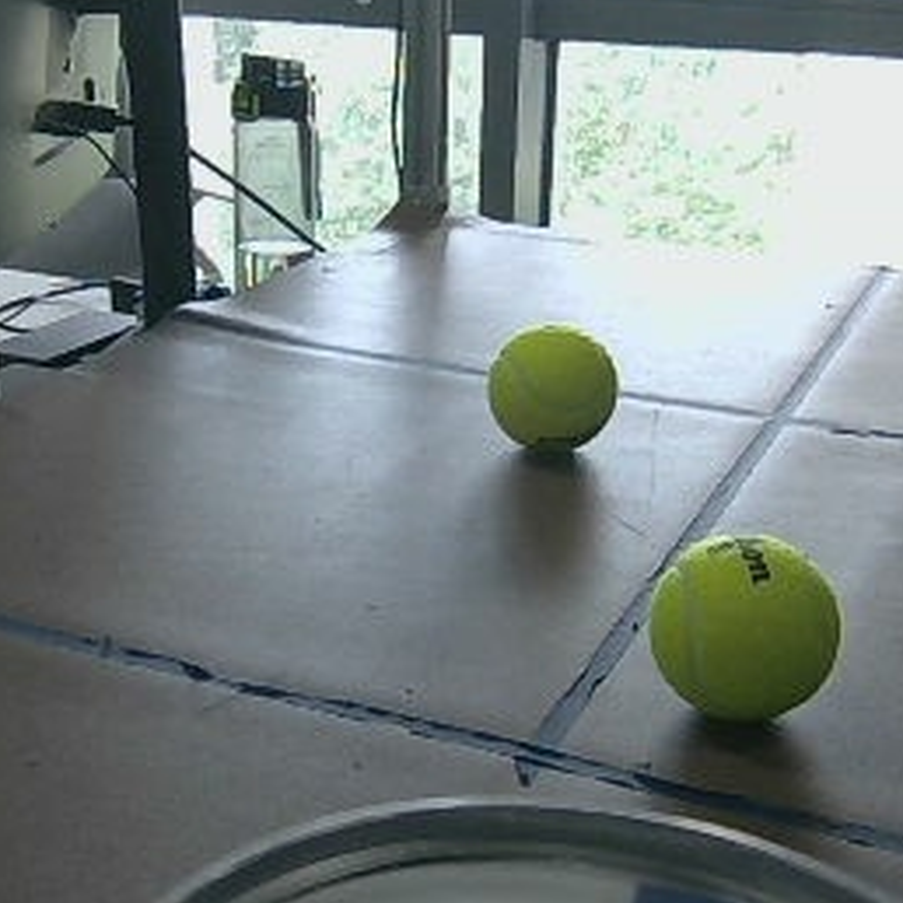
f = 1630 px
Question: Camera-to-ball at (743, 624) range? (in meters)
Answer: 0.560

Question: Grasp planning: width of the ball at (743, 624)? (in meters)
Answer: 0.065

